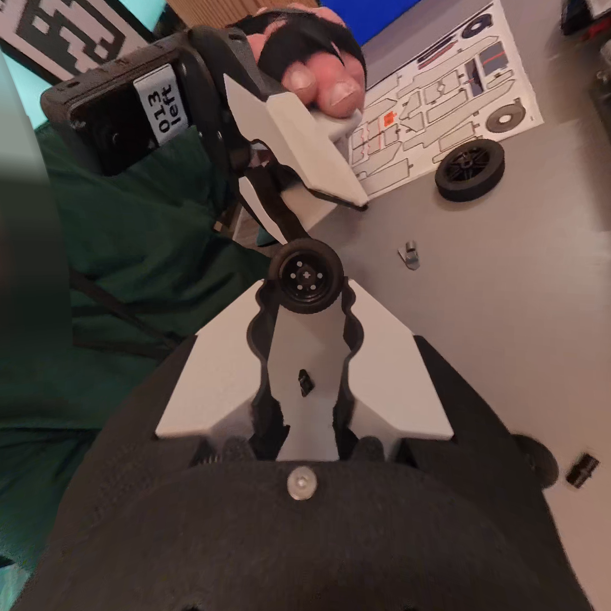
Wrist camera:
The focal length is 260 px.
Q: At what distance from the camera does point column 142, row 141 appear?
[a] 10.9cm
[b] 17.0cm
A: [b] 17.0cm
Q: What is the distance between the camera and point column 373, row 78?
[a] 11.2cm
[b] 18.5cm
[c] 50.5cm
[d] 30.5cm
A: [d] 30.5cm
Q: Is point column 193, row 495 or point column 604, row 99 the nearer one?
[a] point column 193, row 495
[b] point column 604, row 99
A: [a] point column 193, row 495
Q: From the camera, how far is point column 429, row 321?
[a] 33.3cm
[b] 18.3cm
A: [b] 18.3cm
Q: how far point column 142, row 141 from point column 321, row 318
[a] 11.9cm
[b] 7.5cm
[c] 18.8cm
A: [c] 18.8cm
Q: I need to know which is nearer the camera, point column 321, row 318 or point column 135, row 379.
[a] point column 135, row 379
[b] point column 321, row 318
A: [b] point column 321, row 318
